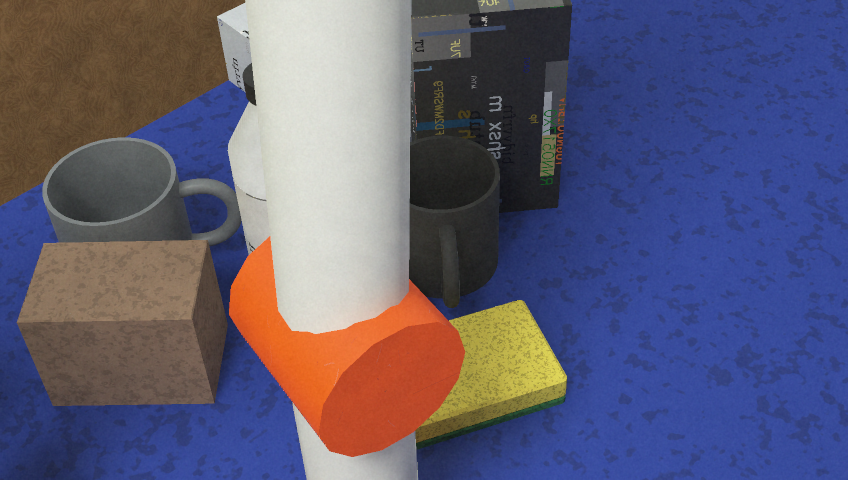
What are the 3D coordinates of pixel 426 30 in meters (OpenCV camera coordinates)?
(0.002, -0.126, 0.685)

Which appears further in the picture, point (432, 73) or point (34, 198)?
point (34, 198)

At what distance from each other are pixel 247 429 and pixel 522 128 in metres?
0.261

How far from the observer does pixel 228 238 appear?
76.0 centimetres

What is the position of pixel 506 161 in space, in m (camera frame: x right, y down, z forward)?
(0.055, -0.053, 0.766)

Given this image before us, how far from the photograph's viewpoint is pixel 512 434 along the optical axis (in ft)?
2.189

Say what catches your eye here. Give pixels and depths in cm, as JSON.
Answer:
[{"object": "box", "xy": [125, 323], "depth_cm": 63.7}]

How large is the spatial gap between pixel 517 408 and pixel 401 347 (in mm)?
253

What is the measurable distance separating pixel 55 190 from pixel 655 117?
44.0 cm

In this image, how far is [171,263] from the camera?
66.5 centimetres

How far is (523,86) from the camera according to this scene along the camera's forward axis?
72.2 centimetres

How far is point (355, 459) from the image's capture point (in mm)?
485

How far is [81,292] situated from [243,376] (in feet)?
0.373

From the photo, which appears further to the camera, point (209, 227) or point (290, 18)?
point (209, 227)

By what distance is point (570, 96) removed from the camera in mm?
891

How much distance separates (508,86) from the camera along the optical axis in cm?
72.1

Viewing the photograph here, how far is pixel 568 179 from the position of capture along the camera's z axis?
822 millimetres

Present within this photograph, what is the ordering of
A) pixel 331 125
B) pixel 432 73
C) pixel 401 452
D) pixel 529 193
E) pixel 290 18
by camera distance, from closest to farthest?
pixel 290 18
pixel 331 125
pixel 401 452
pixel 432 73
pixel 529 193
